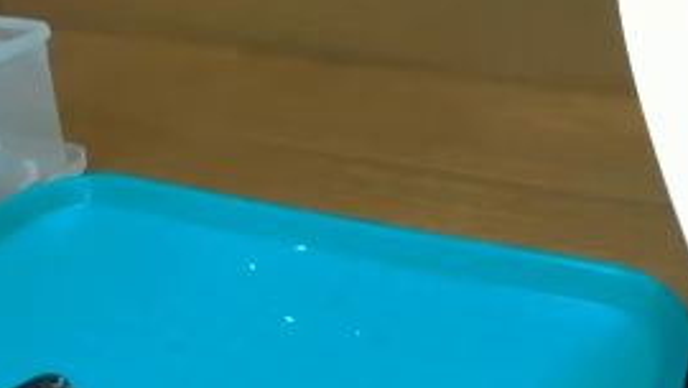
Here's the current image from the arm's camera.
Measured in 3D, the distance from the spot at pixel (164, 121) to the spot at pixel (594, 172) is 342 millimetres.
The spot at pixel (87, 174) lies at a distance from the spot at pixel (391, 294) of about 274 millimetres.
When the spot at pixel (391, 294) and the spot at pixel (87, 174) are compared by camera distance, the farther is the spot at pixel (87, 174).
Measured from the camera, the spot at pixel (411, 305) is 421 millimetres away.
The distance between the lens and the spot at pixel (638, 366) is 359 millimetres.
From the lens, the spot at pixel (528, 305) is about 407 millimetres away.
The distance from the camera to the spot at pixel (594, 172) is 519 millimetres.
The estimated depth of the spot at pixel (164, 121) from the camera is 676 millimetres.
